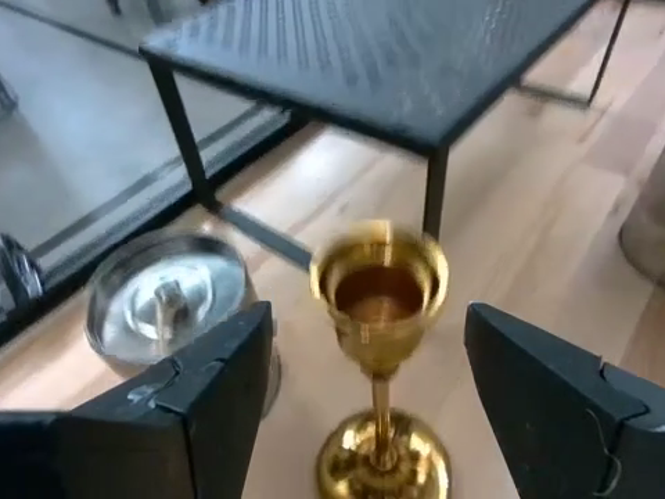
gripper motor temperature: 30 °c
Input: In this picture, how far from the camera is the spot at (103, 140)? Reply in plain English.
Output: It's roughly 83 inches from the lens.
Input: Which is the more distant of the spot at (366, 286) and the spot at (395, 142)? Reply in plain English.
Output: It's the spot at (395, 142).
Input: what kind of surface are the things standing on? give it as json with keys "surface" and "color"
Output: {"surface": "wood floor", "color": "light brown"}
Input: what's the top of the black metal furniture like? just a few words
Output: perforated, with small holes
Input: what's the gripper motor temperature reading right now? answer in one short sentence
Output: the gripper motor is at 30 °c.
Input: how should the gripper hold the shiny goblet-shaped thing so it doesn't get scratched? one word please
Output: gently
Input: Is the spot at (356, 250) at a shallower depth than the spot at (431, 451)?
Output: yes
